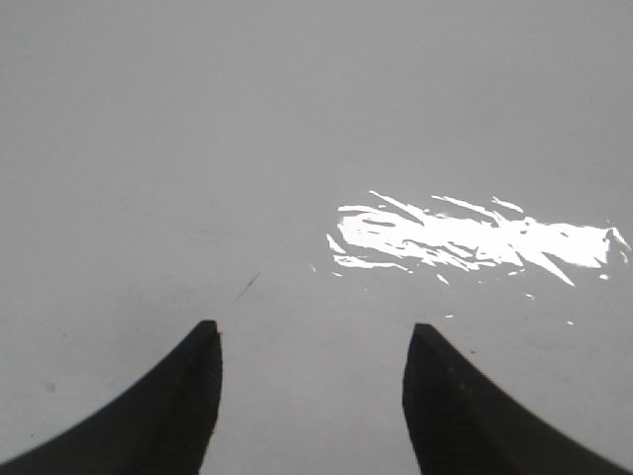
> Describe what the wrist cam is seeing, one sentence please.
Two dark gripper fingers reach in from the bottom over a plain grey surface with a bright, streaky white patch on the right and a small dark mark near the middle.
> displacement to the point at column 197, row 147, fingertip origin, gripper axes
Use mm.
Left 60 mm; up 17 mm; forward 155 mm.
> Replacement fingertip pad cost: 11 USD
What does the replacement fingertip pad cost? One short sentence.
The replacement fingertip pad costs 11 USD.
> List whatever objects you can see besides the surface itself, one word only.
Gripper
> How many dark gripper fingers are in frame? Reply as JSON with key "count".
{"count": 2}
